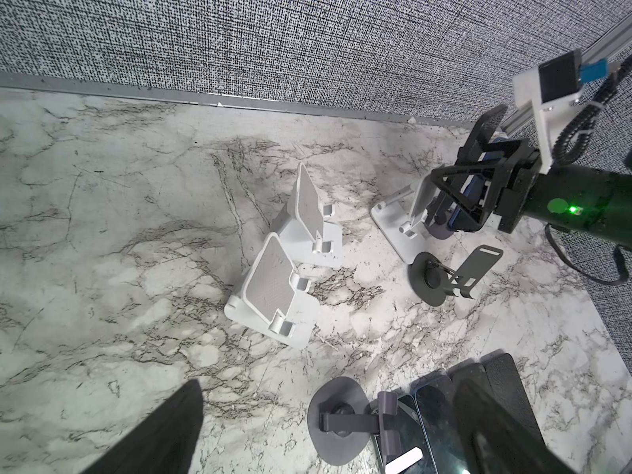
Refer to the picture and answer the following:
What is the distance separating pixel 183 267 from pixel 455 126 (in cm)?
66.3

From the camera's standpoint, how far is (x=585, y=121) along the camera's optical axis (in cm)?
22.4

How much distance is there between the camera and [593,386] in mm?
484

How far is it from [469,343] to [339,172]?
0.35m

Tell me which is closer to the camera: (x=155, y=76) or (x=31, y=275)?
(x=31, y=275)

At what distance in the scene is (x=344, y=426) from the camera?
291 mm

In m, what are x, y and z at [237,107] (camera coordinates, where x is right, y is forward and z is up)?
(-0.127, 0.448, 0.199)

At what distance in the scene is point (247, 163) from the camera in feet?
1.34

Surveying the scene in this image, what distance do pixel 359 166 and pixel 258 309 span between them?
1.088 feet

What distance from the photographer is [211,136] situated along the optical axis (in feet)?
1.32

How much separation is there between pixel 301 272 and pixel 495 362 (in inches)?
13.76

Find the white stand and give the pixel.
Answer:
(386,224)

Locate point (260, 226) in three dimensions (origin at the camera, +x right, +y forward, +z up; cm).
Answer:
(-7.6, 37.7, 1.3)

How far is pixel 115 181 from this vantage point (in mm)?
336

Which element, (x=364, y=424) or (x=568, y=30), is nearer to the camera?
(x=364, y=424)

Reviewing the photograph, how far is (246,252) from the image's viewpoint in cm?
35.7

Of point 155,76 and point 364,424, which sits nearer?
point 364,424

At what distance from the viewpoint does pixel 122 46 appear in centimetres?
37.4

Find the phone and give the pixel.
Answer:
(465,214)
